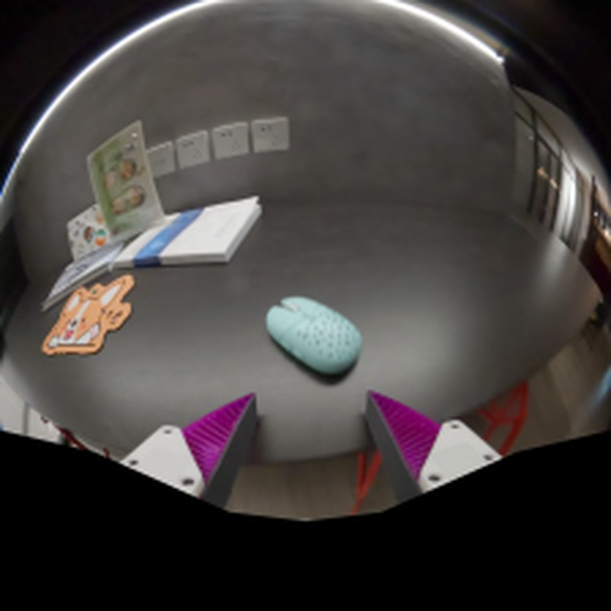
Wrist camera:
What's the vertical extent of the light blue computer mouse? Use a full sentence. The light blue computer mouse stands 3.3 cm high.
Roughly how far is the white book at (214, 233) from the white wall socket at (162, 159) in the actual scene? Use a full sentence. Measured point to point, the white book at (214, 233) and the white wall socket at (162, 159) are 32.9 cm apart.
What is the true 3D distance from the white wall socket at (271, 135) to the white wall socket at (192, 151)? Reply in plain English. Straight-line distance, the white wall socket at (271, 135) to the white wall socket at (192, 151): 20.8 cm.
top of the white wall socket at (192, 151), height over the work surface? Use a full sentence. Measured up from the work surface, the highest point of the white wall socket at (192, 151) is at 22.4 cm.
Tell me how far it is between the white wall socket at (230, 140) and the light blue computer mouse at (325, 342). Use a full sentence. The white wall socket at (230, 140) and the light blue computer mouse at (325, 342) are 55.4 cm apart.
